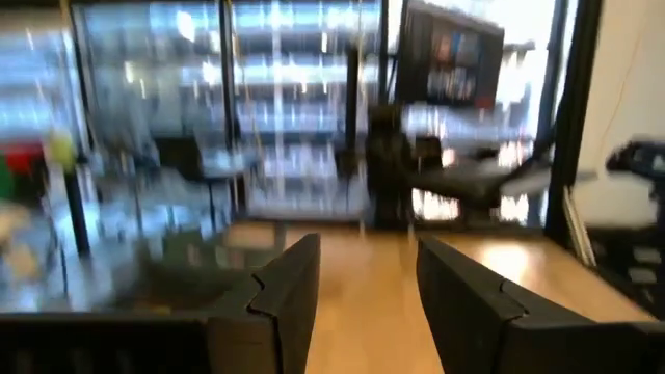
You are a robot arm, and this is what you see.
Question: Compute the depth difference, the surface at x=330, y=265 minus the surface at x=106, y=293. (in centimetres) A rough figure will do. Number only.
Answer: 18

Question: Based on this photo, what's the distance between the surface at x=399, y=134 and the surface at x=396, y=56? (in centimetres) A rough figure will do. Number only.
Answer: 57

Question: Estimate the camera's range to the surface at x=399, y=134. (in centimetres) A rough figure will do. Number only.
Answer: 61

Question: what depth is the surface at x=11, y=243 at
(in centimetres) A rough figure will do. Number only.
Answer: 202

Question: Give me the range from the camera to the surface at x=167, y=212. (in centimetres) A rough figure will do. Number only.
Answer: 343

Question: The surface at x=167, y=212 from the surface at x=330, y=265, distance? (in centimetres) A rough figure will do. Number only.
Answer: 330

